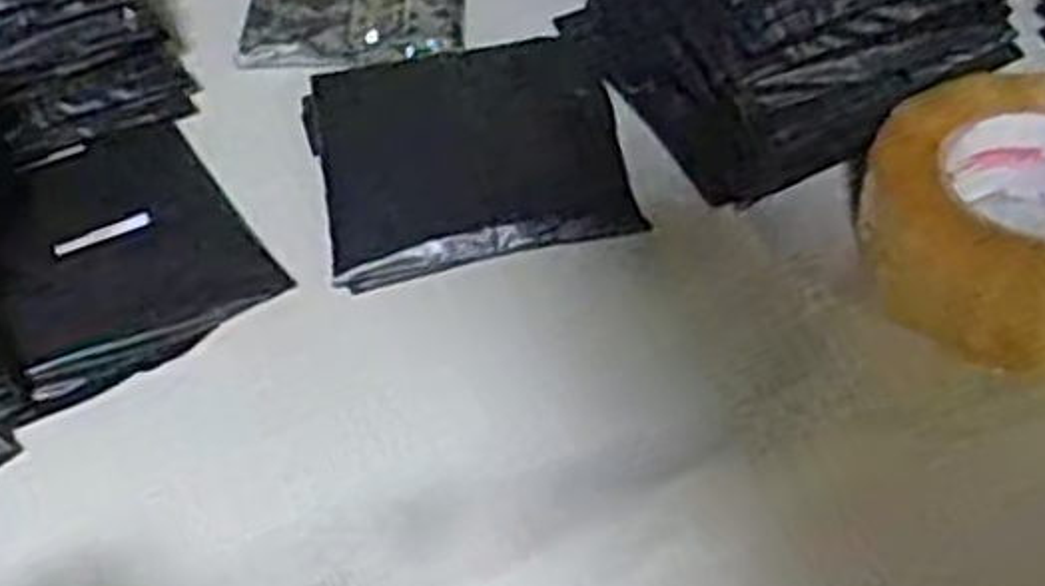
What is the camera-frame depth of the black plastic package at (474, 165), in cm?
64.8
